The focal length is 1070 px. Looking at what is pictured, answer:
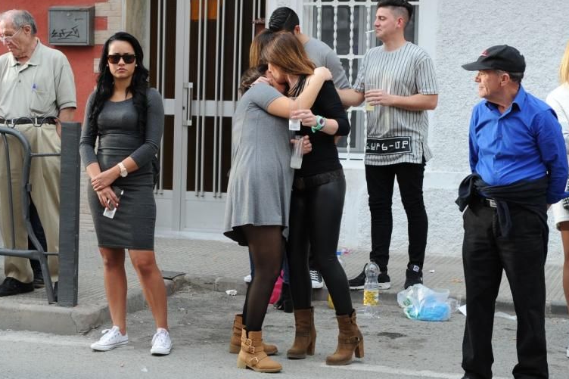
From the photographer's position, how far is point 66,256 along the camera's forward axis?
6823mm

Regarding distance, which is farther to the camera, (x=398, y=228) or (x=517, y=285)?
(x=398, y=228)

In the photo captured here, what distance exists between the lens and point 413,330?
23.4ft

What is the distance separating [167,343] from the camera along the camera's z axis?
6.26 metres

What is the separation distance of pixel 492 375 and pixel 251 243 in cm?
148

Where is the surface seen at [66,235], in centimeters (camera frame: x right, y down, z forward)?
(-139, 29, 677)

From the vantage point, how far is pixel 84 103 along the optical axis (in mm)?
10468

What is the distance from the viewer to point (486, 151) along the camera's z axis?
18.1 feet

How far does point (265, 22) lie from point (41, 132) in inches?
107

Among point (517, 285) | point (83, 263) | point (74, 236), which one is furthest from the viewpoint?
point (83, 263)

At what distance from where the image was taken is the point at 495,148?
5.43 m

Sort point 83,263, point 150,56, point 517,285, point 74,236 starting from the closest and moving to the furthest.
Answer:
1. point 517,285
2. point 74,236
3. point 83,263
4. point 150,56

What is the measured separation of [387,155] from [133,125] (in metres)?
2.35

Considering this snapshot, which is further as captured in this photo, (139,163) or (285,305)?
(285,305)

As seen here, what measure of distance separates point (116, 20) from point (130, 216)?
456 centimetres

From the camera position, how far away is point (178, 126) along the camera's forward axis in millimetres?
10525

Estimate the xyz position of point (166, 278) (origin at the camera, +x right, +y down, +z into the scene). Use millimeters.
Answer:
(-924, 695, 8361)

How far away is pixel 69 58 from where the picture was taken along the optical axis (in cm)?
1046

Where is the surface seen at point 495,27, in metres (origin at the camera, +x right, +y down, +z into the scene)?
(1.89, -1.45, 9.52)

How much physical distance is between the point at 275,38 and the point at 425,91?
85.5 inches

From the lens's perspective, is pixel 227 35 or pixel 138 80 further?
pixel 227 35

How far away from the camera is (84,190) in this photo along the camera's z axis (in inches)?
417

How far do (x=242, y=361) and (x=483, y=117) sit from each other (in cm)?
188
